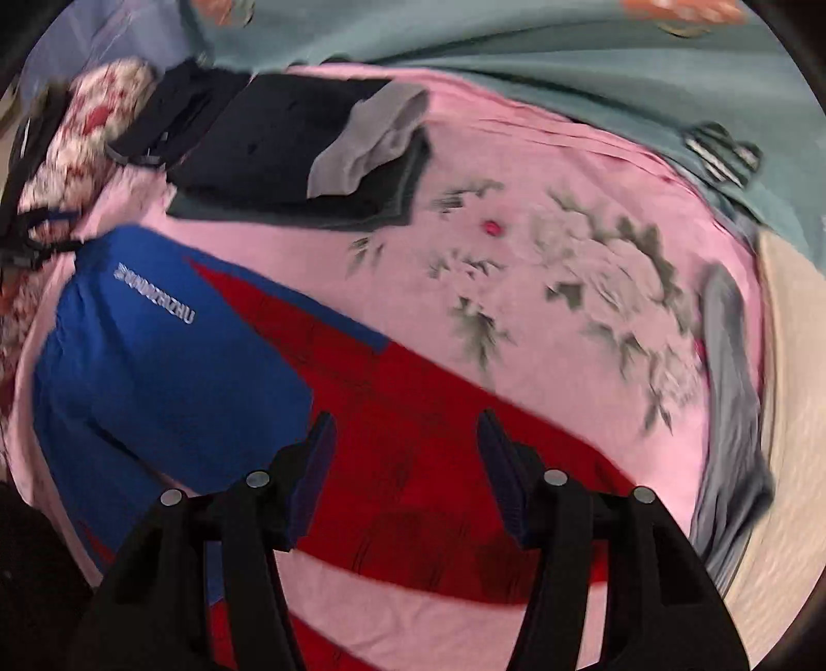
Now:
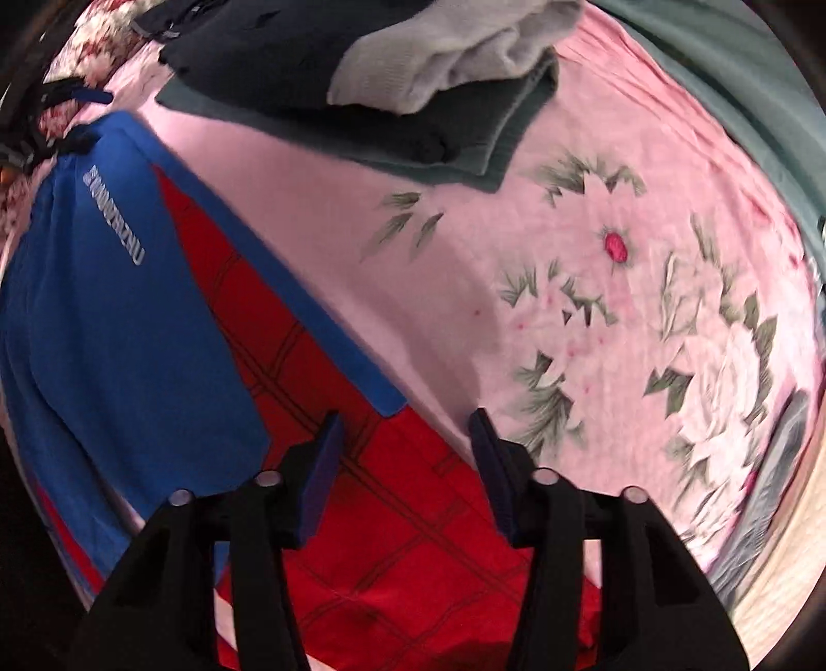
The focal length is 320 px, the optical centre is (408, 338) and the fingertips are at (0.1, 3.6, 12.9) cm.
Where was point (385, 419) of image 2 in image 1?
[382, 354]
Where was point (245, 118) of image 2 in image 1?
[245, 216]
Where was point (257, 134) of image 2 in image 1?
[257, 225]
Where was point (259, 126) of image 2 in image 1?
[256, 219]
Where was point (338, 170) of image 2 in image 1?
[315, 235]
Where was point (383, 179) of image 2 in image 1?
[344, 234]
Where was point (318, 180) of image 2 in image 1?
[305, 244]
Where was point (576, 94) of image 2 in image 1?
[447, 145]
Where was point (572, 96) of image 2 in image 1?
[444, 148]
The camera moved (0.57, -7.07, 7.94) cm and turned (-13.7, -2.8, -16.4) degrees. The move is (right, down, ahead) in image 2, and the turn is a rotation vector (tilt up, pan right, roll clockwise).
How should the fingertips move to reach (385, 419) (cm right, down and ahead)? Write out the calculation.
In image 1: (382, 354)
Lens distortion: small
Without the rotation = (382, 354) rotated by (13.7, 2.8, 16.4) degrees = (405, 272)
Shift in y = 272 - 419 = -147 px
Pixels from centre = 272 - 338 = -66 px
Depth = (focal length * move down - pixels from centre * move ahead) / shift = (320 * (-7.07) - (-66) * 7.94) / (-147) = (-2262.4 - (-524.04)) / (-147) = -1738.36 / (-147) = 11.8 cm
Right of the camera = (x - centre x) * depth / focal length = (385 - 408) * 11.8 / 320 = -0.8 cm
Down from the camera = (y - centre y) * depth / focal length = (419 - 338) * 11.8 / 320 = 3.0 cm
From the fingertips = (right, down, depth) - fingertips = (-0.8, 3.0, 11.8) - (0.1, 3.6, 12.9) = (-0.9, -0.6, -1.1) cm
Between the fingers? yes
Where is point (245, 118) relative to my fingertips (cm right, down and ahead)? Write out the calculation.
In image 1: (245, 216)
Lens distortion: too large to triangulate
Estimated depth: about 13.5 cm
Right of the camera: about -9.5 cm
Down from the camera: about -12.9 cm
From the fingertips = (right, down, depth) - fingertips = (-9.5, -12.9, 13.5) - (0.1, 3.6, 12.9) = (-9.6, -16.5, 0.6) cm
Between the fingers? no
